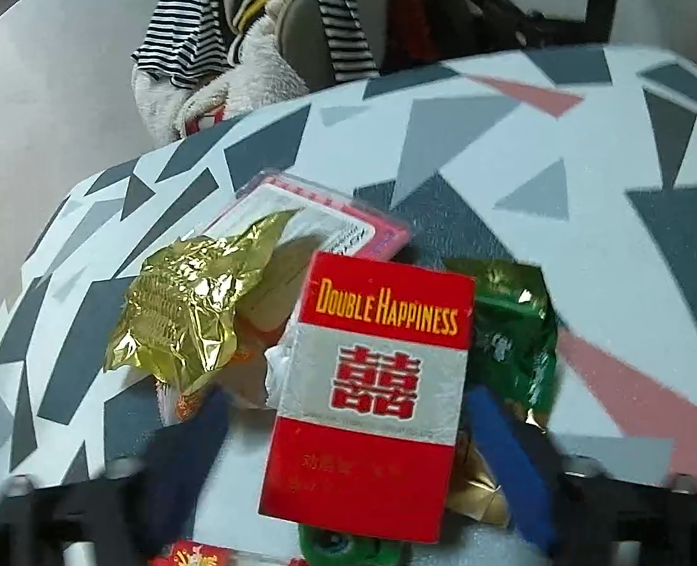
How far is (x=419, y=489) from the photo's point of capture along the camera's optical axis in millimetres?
105

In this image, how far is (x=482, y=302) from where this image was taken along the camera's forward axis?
143 millimetres

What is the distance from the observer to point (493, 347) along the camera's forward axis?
141 millimetres

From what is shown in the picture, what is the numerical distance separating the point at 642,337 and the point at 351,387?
5.30 inches

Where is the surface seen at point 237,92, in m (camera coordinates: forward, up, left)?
(0.610, 0.332, 0.193)

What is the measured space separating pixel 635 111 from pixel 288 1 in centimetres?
50.2

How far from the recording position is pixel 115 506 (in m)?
0.058

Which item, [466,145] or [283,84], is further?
[283,84]

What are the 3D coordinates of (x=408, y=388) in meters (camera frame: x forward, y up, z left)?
(0.114, -0.032, -0.018)

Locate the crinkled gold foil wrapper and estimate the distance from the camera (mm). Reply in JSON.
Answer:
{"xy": [185, 313], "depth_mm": 184}

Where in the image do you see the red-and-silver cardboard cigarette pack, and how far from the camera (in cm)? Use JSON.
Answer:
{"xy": [371, 390], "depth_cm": 11.4}

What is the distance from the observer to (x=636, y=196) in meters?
0.188

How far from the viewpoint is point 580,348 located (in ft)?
0.492

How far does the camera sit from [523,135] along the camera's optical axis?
256 mm

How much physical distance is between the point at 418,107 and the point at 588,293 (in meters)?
0.239

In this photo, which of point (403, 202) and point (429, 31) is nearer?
point (403, 202)

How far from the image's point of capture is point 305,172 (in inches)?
12.43

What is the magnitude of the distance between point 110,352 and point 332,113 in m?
0.301

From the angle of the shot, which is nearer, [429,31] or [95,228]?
[95,228]
